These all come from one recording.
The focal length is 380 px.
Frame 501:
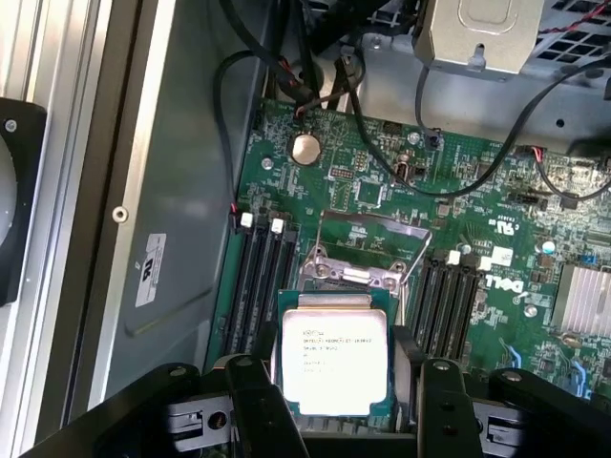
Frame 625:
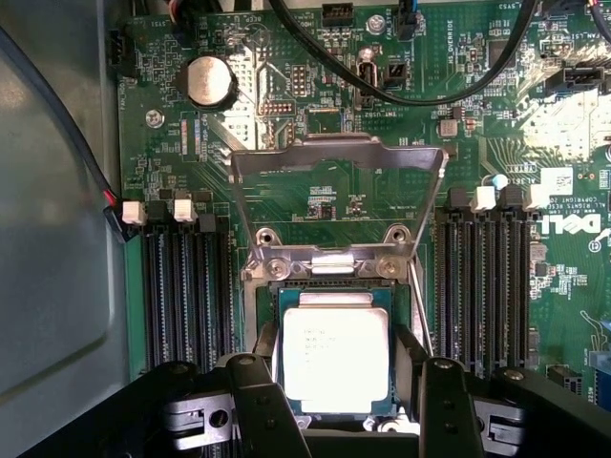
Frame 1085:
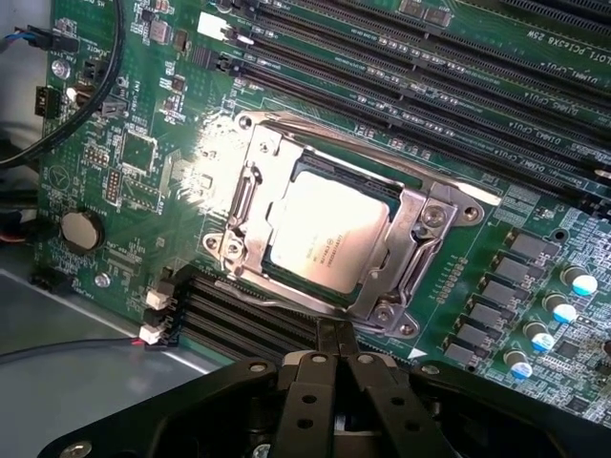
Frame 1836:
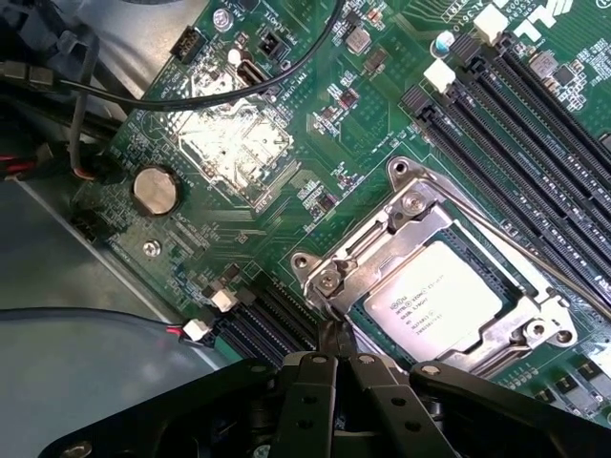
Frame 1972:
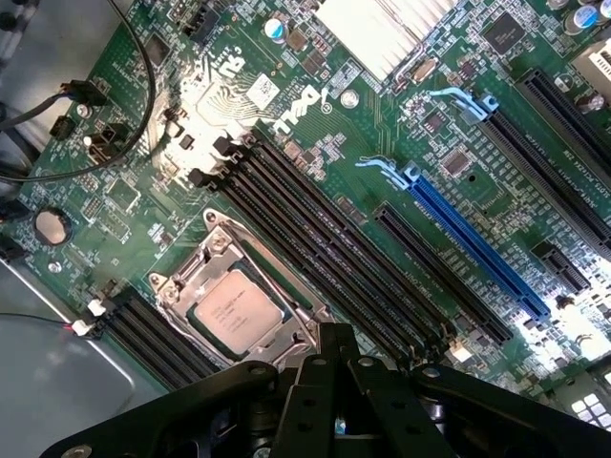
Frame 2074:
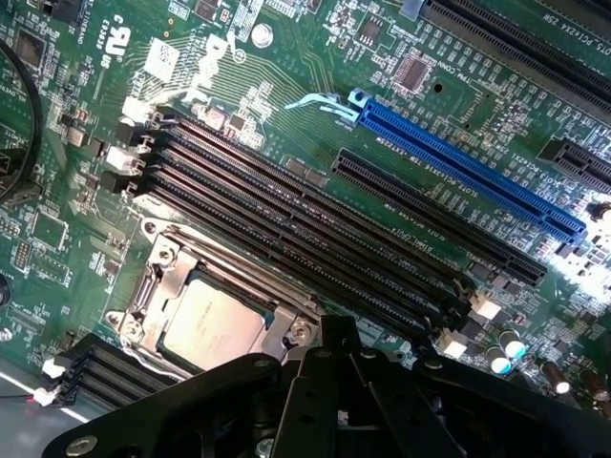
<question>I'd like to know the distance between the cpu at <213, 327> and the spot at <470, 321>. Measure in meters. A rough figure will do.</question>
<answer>0.11</answer>
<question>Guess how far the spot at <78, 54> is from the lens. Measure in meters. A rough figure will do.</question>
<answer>0.15</answer>
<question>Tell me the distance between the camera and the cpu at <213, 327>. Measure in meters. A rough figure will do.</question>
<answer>0.17</answer>
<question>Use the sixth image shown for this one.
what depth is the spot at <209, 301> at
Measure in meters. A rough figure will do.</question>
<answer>0.17</answer>
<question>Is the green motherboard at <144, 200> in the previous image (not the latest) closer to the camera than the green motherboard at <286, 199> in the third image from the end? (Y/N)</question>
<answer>N</answer>
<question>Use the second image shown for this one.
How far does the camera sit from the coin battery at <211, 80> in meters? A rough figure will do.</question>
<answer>0.15</answer>
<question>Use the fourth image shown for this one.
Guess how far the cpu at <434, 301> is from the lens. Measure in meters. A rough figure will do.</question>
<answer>0.15</answer>
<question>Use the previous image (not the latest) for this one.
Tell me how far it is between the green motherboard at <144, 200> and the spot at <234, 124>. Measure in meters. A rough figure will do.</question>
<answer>0.07</answer>
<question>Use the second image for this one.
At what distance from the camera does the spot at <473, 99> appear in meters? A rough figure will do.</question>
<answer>0.16</answer>
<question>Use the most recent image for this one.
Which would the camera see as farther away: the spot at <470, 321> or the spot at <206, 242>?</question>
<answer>spot at <206, 242></answer>
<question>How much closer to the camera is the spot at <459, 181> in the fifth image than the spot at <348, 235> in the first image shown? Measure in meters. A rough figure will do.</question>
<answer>0.09</answer>
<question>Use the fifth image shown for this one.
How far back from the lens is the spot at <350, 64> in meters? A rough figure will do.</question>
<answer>0.17</answer>
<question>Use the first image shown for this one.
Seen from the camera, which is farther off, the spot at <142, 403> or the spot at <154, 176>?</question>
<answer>spot at <154, 176></answer>
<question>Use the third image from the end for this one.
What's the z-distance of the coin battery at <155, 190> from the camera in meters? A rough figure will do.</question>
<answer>0.16</answer>
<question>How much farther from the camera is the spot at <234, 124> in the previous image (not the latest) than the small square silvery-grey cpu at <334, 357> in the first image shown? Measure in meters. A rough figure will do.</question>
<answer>0.05</answer>
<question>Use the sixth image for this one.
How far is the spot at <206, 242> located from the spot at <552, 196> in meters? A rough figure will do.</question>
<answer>0.14</answer>
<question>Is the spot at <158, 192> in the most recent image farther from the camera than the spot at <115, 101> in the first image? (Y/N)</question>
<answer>Y</answer>
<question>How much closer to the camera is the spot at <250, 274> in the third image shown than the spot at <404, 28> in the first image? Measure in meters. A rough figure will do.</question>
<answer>0.08</answer>
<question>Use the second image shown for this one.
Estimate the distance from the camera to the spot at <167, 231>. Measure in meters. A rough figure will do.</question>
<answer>0.15</answer>
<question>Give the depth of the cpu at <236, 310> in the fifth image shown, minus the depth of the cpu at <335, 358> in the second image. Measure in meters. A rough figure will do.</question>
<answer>0.06</answer>
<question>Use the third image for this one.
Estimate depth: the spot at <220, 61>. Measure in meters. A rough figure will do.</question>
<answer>0.14</answer>
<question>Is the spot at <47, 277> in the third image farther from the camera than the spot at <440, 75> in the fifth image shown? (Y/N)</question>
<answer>Y</answer>
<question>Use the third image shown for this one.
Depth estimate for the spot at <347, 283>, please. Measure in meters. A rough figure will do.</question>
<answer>0.15</answer>
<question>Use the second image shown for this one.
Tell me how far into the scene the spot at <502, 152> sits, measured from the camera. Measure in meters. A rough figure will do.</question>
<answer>0.16</answer>
